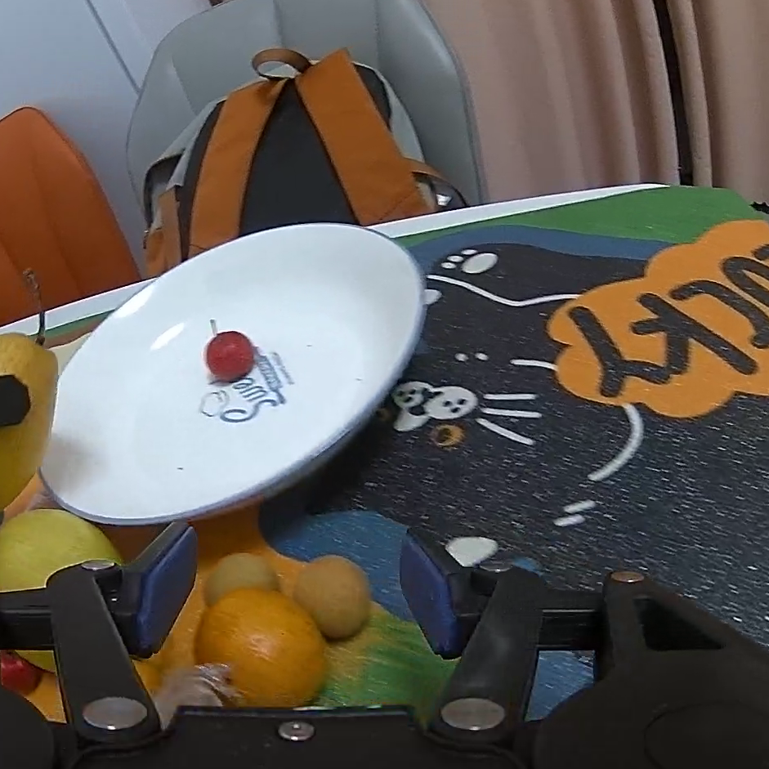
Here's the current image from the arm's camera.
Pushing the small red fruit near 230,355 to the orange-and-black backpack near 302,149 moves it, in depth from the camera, farther
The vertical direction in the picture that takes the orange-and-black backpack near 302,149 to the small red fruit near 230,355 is down.
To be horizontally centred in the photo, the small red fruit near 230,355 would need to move right.
